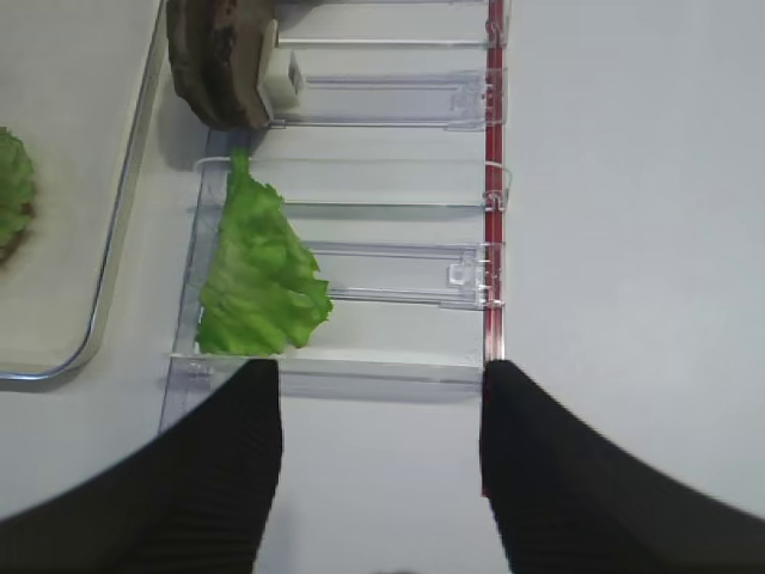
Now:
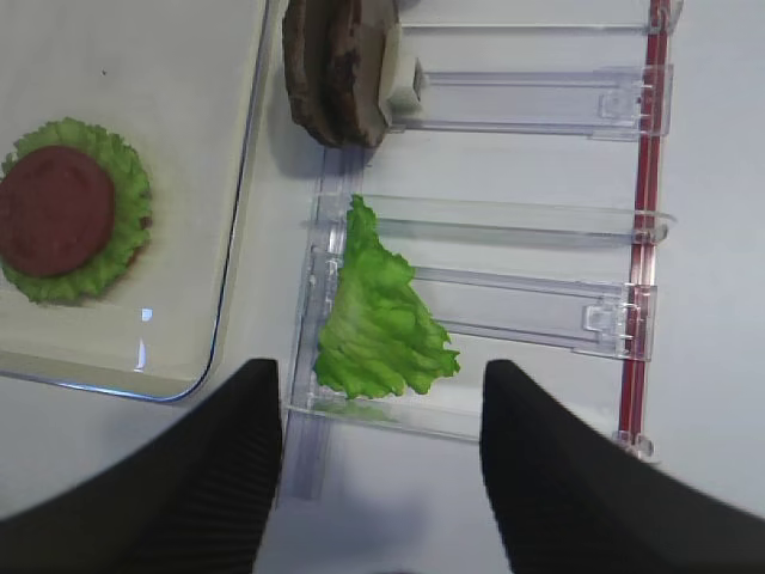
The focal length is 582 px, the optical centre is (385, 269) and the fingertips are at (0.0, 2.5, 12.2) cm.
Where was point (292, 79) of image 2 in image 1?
[174, 51]
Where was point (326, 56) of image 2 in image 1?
[205, 32]
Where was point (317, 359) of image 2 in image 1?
[198, 326]
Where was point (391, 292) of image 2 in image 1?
[263, 223]
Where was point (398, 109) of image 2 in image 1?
[278, 103]
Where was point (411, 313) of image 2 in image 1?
[283, 246]
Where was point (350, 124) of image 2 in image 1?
[229, 96]
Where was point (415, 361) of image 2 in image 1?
[290, 303]
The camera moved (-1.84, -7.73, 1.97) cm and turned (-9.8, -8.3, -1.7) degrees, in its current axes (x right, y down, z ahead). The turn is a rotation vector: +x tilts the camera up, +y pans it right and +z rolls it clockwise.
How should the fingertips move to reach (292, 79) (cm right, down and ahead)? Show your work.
Match in image 1: (174, 51)
Lens distortion: small
Corrected for the turn = (174, 51) rotated by (9.8, 8.3, 1.7) degrees = (260, -65)
Disparity in y = -65 - 79 = -144 px
Pixels from centre = -65 - 269 = -334 px
Depth = (focal length * move down - pixels from centre * move ahead) / disparity = (582 * (-7.73) - (-334) * 1.97) / (-144) = (-4498.86 - (-657.98)) / (-144) = -3840.88 / (-144) = 26.7 cm
Right of the camera = (x - centre x) * depth / focal length = (292 - 385) * 26.7 / 582 = -4.3 cm
Down from the camera = (y - centre y) * depth / focal length = (79 - 269) * 26.7 / 582 = -8.7 cm
Offset = (right, down, depth) - fingertips = (-4.3, -8.7, 26.7) - (0.0, 2.5, 12.2) = (-4.3, -11.2, 14.5) cm
Between the fingers? no
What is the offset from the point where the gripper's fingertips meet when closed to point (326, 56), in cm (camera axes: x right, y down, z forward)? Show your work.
Match in image 1: (205, 32)
Lens distortion: small
Corrected for the turn = (205, 32) rotated by (9.8, 8.3, 1.7) degrees = (291, -88)
Disparity in y = -88 - 56 = -144 px
Pixels from centre = -88 - 269 = -357 px
Depth = (focal length * move down - pixels from centre * move ahead) / disparity = (582 * (-7.73) - (-357) * 1.97) / (-144) = (-4498.86 - (-703.29)) / (-144) = -3795.57 / (-144) = 26.4 cm
Right of the camera = (x - centre x) * depth / focal length = (326 - 385) * 26.4 / 582 = -2.7 cm
Down from the camera = (y - centre y) * depth / focal length = (56 - 269) * 26.4 / 582 = -9.7 cm
Offset = (right, down, depth) - fingertips = (-2.7, -9.7, 26.4) - (0.0, 2.5, 12.2) = (-2.7, -12.2, 14.2) cm
Between the fingers? no
